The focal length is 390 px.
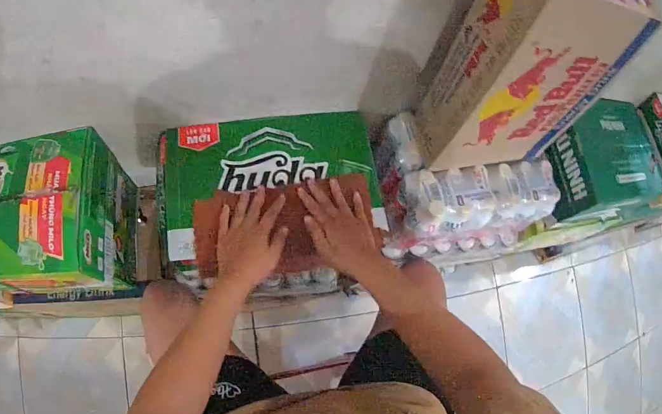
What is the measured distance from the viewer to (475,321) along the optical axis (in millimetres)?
1184

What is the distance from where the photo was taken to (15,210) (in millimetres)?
469

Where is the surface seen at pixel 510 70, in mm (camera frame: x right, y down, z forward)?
(222, -160, 412)

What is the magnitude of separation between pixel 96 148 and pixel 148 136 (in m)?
0.108

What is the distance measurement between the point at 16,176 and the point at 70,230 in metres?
0.160

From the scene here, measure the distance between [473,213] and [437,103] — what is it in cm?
20.6

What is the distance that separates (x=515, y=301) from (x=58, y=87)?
1.363 metres

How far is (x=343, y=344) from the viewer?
1113 mm

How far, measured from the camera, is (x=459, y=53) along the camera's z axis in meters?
0.484

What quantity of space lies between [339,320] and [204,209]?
2.182 feet

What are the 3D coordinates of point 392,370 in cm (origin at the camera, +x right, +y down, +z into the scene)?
(9.4, 23.0, 51.5)

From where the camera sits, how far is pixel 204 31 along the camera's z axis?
1.489ft

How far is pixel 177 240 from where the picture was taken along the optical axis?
56.4 centimetres

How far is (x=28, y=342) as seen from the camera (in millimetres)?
900

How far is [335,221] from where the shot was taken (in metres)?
0.595

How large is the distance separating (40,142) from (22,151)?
0.041 meters

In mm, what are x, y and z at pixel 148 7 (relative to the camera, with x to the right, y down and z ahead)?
(-212, -245, 387)

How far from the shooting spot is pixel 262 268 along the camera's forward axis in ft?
1.759
